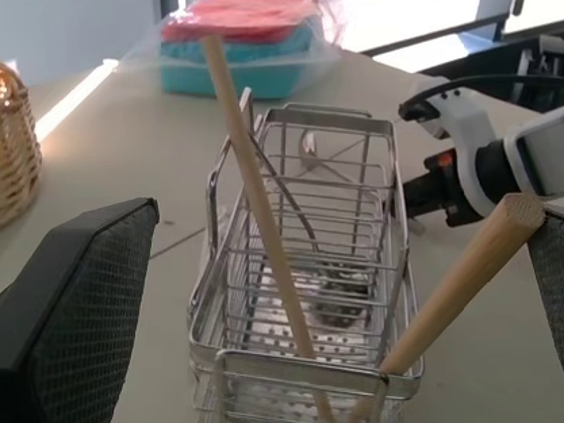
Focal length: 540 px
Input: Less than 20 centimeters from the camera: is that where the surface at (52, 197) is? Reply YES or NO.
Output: NO
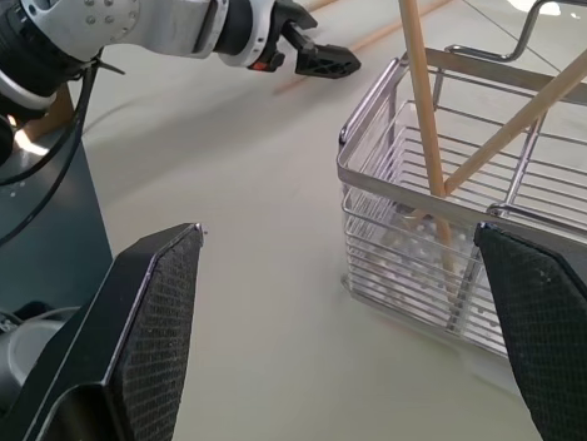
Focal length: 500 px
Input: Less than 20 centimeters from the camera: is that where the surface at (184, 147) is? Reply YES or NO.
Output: NO
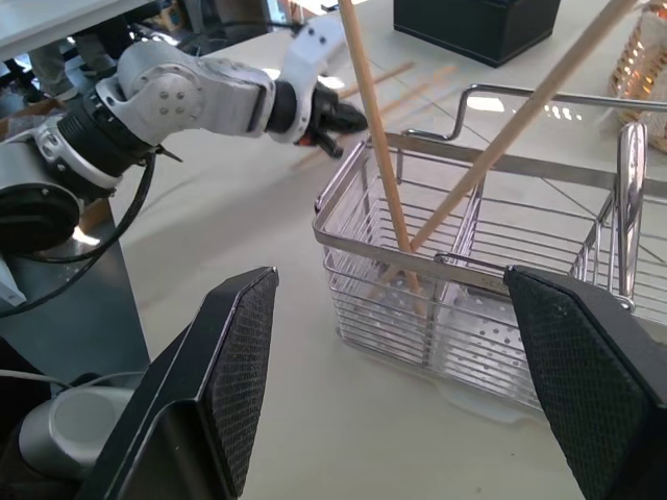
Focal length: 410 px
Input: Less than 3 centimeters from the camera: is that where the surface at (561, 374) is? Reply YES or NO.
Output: NO
